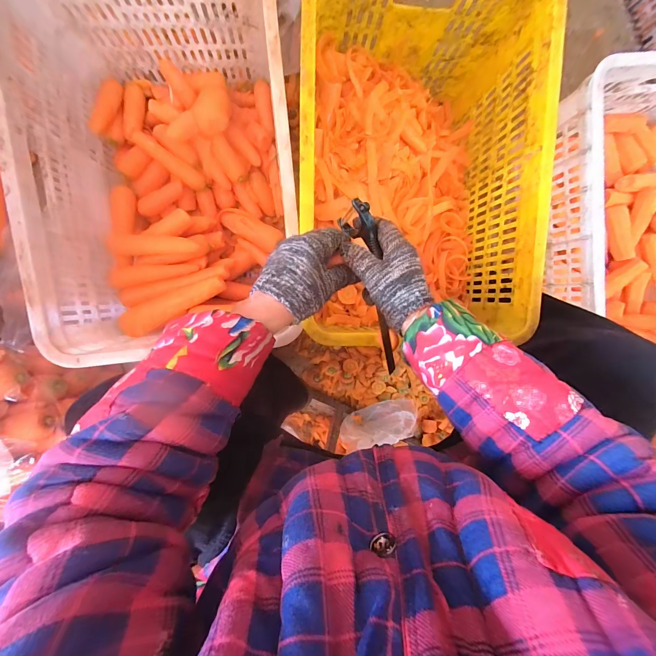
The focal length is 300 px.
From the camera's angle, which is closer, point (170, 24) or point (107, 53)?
point (170, 24)

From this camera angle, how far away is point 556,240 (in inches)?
22.67

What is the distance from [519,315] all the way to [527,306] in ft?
0.062

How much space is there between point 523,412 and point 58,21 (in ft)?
2.685

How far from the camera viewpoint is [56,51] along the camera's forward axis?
1.544 feet

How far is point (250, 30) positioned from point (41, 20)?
0.297 meters

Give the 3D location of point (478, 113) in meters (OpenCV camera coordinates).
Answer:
(0.293, -0.418, 0.589)

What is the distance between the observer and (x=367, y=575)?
156 mm

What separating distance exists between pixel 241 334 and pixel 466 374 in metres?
0.205

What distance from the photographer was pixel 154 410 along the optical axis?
0.740 ft

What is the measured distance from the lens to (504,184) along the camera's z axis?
1.692 ft

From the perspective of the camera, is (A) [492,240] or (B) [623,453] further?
(A) [492,240]

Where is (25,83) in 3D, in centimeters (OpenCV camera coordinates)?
(-41.7, -33.8, 41.7)

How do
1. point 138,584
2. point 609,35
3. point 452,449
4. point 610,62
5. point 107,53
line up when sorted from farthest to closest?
1. point 609,35
2. point 107,53
3. point 610,62
4. point 452,449
5. point 138,584

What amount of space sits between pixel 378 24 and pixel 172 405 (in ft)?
2.109

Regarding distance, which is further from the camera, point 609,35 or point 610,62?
point 609,35

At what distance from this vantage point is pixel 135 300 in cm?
55.3

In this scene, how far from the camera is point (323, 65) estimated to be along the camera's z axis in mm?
523

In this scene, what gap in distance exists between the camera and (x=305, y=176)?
1.346 ft

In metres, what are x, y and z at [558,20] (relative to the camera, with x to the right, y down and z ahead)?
(0.316, -0.422, 0.414)

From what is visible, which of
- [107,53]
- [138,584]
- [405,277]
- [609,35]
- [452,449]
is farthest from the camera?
[609,35]

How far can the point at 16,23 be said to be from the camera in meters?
0.402

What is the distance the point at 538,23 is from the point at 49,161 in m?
0.743
